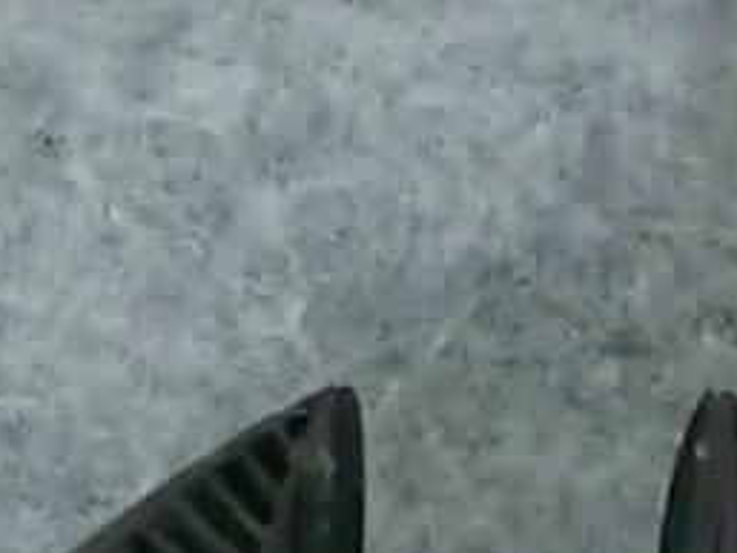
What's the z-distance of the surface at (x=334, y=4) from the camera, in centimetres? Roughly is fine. ~18 cm
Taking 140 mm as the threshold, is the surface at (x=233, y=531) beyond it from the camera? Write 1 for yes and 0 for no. 0
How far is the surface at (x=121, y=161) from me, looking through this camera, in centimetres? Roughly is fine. ~17 cm
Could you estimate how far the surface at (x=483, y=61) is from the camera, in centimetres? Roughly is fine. ~18 cm
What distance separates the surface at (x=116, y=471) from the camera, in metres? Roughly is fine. ~0.17 m
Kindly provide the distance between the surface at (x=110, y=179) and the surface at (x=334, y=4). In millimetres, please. ~39 mm
